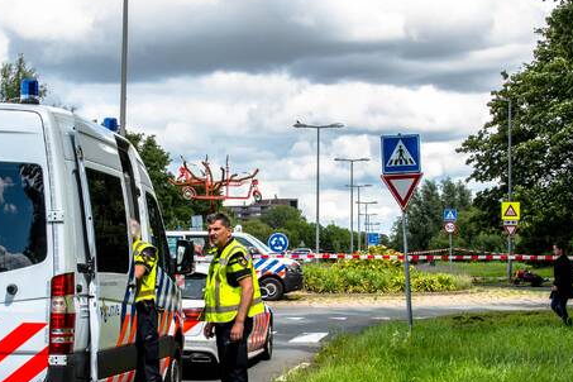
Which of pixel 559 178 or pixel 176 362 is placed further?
pixel 559 178

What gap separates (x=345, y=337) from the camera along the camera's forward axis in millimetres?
17584

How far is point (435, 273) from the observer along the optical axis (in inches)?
1564

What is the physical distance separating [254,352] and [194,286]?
1415 millimetres

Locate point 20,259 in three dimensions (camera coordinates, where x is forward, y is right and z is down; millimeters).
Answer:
(7737, -1788, 462)

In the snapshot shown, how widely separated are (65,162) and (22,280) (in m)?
0.88

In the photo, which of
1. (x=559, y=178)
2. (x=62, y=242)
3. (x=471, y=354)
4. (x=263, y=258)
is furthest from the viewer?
(x=559, y=178)

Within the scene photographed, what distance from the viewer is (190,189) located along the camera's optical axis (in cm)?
5485

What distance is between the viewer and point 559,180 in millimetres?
53782

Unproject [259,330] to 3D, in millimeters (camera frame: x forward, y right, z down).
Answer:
(14719, -338, 1779)

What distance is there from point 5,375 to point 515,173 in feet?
165

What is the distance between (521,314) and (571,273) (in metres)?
3.19

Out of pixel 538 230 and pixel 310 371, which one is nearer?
pixel 310 371

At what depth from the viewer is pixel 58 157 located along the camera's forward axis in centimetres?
789

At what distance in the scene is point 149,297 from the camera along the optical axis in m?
9.10

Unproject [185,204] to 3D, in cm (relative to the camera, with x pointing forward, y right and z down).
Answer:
(6952, -607, 80)

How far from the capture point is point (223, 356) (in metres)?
8.93

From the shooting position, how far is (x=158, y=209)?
10453 millimetres

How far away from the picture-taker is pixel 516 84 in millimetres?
52486

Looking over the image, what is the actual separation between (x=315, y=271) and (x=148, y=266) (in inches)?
1026

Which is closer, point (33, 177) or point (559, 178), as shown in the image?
point (33, 177)

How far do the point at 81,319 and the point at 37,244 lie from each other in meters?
0.60

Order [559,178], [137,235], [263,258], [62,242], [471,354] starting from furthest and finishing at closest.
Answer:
[559,178]
[263,258]
[471,354]
[137,235]
[62,242]
